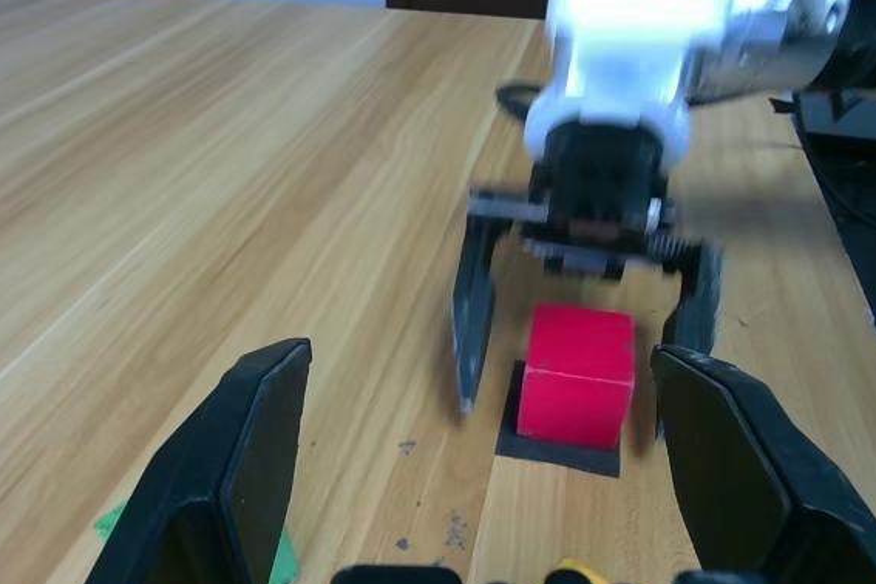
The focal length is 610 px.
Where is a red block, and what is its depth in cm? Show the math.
Pixel: (577, 388)
Opposite edges: (569, 442), (589, 310)
Apparent span = √((589 - 569)² + (442 - 310)²) = 134 px
Physical span ≈ 5.3 cm
Depth = focal length · physical span / apparent span = 610 · 5.3 / 134 = 24.1 cm
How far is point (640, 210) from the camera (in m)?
0.229
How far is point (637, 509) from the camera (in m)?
0.220
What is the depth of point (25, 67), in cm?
57.2
